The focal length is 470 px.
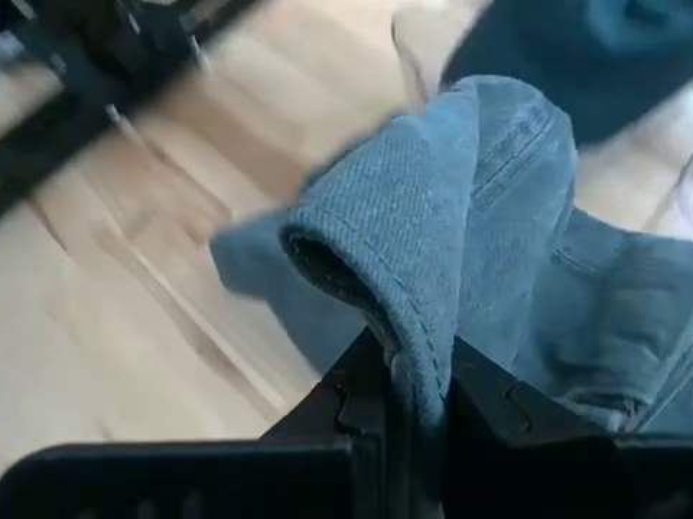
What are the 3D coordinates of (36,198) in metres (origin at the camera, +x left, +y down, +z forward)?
(0.310, -0.062, 0.478)

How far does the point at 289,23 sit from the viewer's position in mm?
512

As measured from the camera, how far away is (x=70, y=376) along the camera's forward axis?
1.302 ft

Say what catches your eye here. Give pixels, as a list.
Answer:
- lifted hat (472, 216)

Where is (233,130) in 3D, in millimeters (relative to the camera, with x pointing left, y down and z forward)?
(112, -128, 468)

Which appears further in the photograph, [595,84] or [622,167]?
[622,167]

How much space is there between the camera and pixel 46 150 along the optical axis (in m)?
0.47

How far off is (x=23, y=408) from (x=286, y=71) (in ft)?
1.28

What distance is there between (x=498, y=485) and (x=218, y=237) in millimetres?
360

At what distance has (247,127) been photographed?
1.530ft

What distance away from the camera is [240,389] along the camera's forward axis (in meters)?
0.37

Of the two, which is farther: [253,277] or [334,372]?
[253,277]

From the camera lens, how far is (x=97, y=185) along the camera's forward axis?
0.47 metres

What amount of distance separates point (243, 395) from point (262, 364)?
0.03 metres

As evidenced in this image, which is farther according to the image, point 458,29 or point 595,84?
point 458,29

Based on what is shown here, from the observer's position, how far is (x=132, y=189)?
1.515ft

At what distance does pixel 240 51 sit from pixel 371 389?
51.6 centimetres

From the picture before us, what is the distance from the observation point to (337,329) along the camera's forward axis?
1.180 feet
